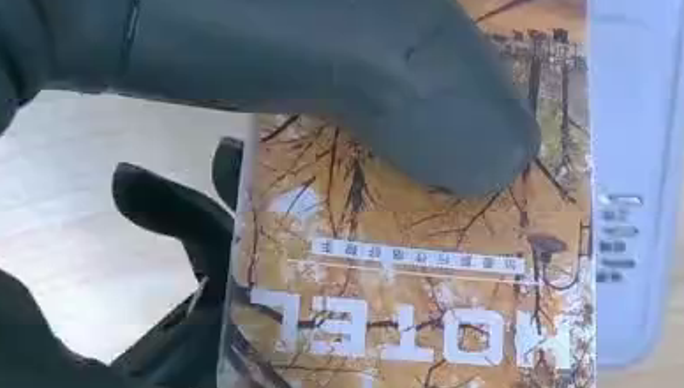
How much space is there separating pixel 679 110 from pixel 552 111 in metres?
0.059

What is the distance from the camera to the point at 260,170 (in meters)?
0.117

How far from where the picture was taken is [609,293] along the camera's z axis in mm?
189

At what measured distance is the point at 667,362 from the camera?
0.199m

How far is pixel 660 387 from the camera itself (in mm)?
202

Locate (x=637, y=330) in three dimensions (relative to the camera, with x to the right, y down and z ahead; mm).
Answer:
(79, 36, 192)

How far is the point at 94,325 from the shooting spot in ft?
0.766

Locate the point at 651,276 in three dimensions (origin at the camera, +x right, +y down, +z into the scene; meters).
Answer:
(0.079, 0.021, 0.185)

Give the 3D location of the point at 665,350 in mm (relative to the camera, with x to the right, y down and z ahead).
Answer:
(90, 43, 198)

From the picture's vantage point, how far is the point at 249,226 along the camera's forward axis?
0.115 metres

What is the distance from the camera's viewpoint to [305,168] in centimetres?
11.8

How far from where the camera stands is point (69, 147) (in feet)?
0.701

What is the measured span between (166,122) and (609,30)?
0.111 m

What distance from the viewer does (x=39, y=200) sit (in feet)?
0.728
